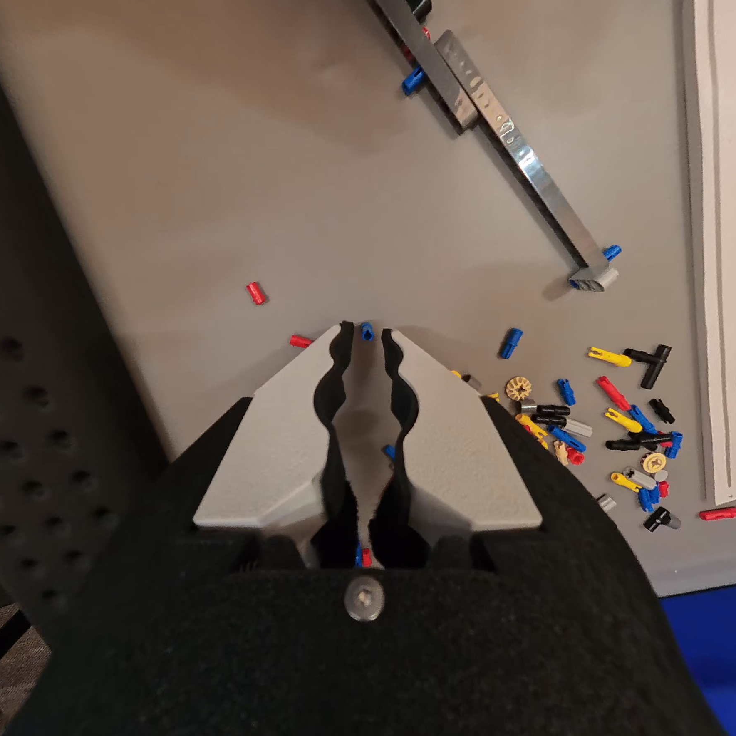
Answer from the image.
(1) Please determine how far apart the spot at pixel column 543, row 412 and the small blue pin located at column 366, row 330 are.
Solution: From the spot at pixel column 543, row 412 to the small blue pin located at column 366, row 330 it is 10.3 centimeters.
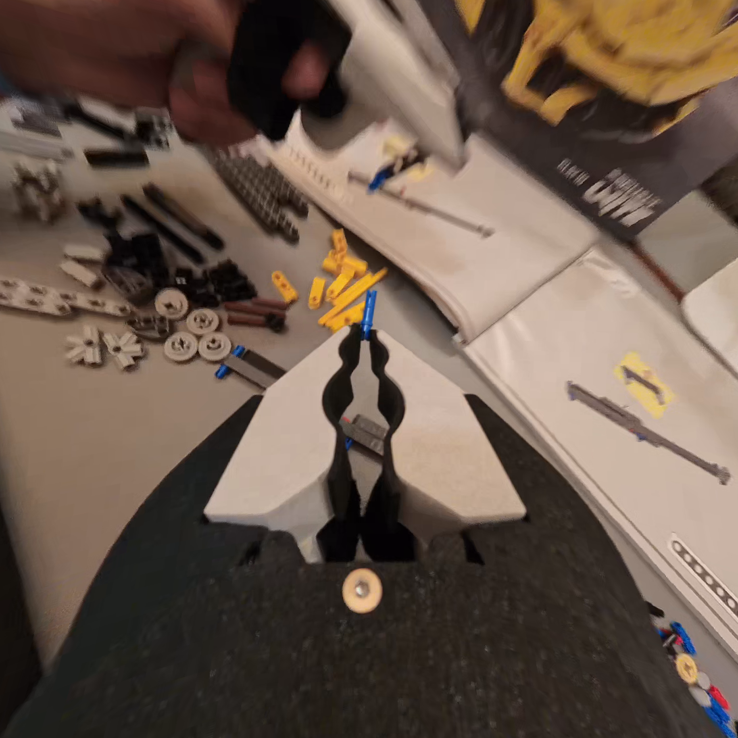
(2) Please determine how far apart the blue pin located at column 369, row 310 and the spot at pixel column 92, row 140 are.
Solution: From the blue pin located at column 369, row 310 to the spot at pixel column 92, row 140 it is 27.4 centimeters.
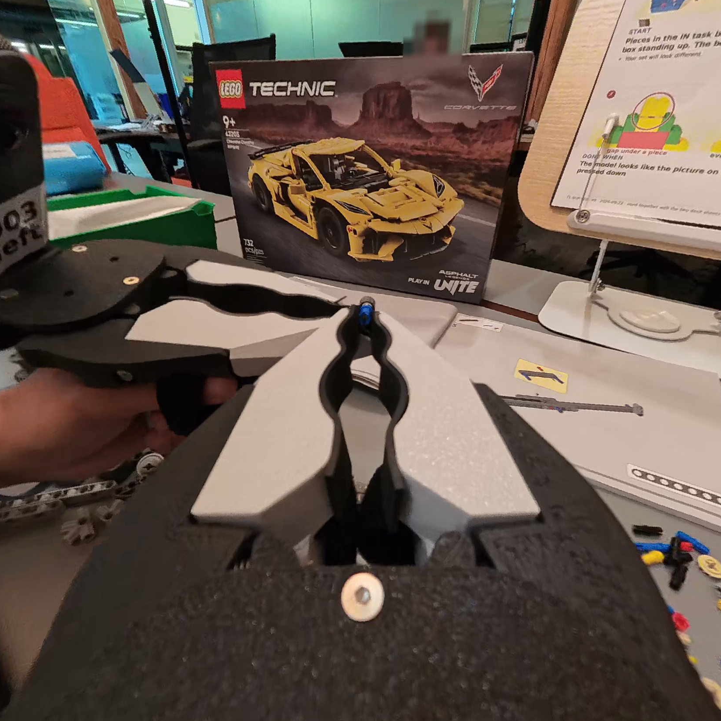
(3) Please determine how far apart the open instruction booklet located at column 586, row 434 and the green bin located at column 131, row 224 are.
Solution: From the open instruction booklet located at column 586, row 434 to the green bin located at column 131, row 224 it is 53.9 centimeters.
